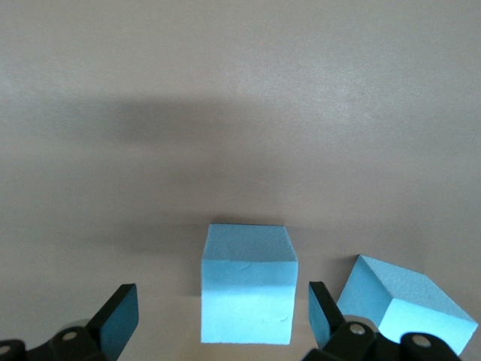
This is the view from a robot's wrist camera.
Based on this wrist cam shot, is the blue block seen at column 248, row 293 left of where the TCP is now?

Nope

